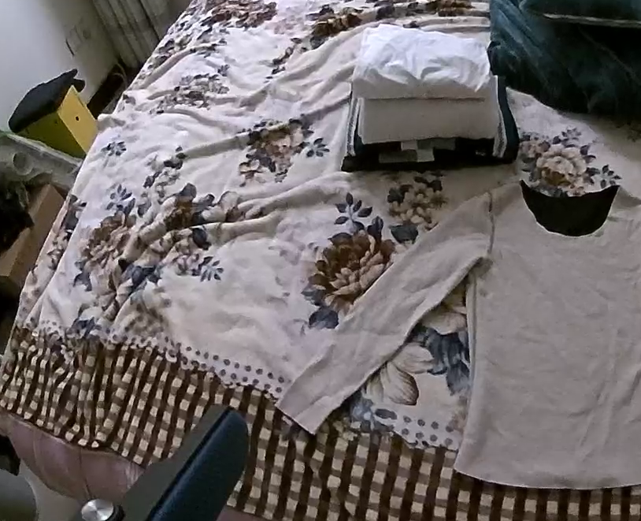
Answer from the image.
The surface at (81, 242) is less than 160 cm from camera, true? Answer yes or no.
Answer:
yes
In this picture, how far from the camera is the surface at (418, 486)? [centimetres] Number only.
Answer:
55.5
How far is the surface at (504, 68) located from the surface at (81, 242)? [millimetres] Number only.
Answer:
925
